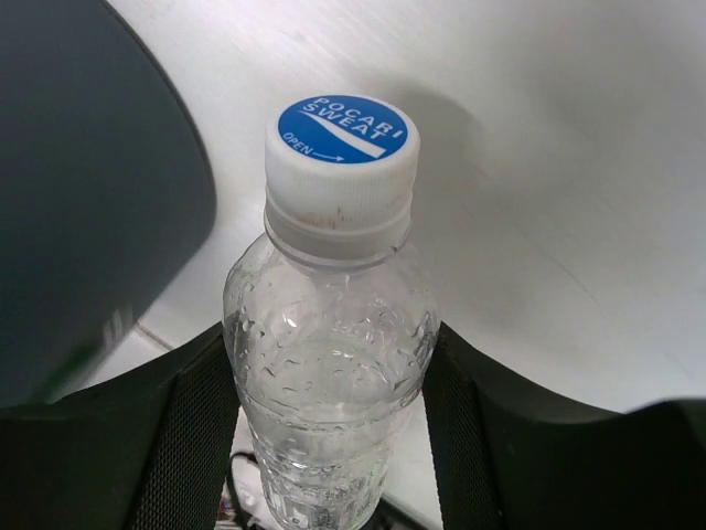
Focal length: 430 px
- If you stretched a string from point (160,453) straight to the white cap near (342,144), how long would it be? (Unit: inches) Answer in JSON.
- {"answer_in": 2.6}
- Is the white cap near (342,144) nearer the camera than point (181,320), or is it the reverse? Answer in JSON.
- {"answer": "white cap near (342,144)"}
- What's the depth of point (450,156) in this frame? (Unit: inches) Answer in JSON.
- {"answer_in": 5.1}
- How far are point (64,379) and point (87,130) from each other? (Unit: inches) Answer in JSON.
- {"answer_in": 2.9}
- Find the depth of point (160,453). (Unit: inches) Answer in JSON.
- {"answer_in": 3.0}
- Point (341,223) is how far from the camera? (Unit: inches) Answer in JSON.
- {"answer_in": 3.3}
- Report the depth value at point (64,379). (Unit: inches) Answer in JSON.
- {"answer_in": 5.0}
